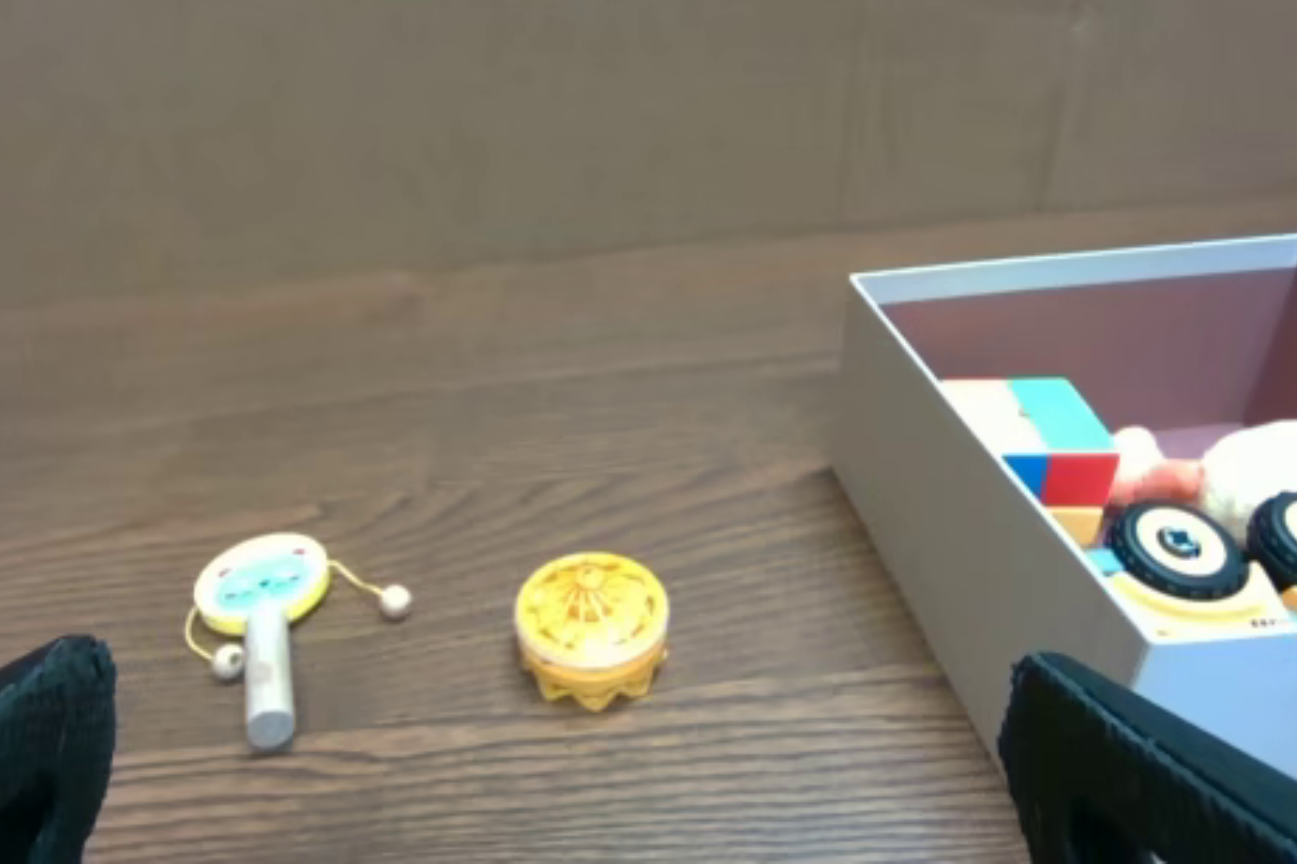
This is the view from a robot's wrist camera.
I'd like to know the width of the round yellow toy @ (592, 609). Round it.
2 inches

